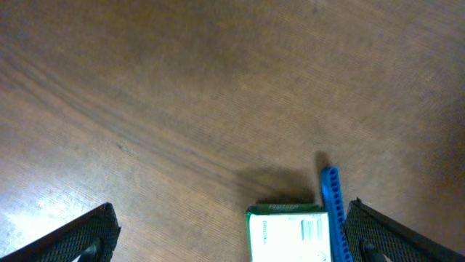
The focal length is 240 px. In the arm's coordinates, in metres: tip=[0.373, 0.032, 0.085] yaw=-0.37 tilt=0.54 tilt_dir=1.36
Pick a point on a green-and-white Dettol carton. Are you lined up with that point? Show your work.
Green-and-white Dettol carton: at (288, 226)
Spot straight below the gripper: (242, 182)
Gap right in the image ≈ 0.032 m
Gap up in the image ≈ -0.024 m
Image right, in the arm's axes = (cos(yaw), sin(yaw)) = (cos(-0.37), sin(-0.37)) = (0.932, -0.362)
Image up, in the arm's axes = (-sin(yaw), cos(yaw)) = (0.362, 0.932)
Move = gap right × image right + gap up × image up = 0.032 × (0.932, -0.362) + (-0.024) × (0.362, 0.932) = (0.021, -0.034) m
Goal = tip + move = (0.373, 0.032) + (0.021, -0.034) = (0.394, -0.002) m
Distance to move = √(0.021² + (-0.034)²) = 0.040 m
Lined up (within 0.02 m)? 0.040 ≥ 0.02, so no
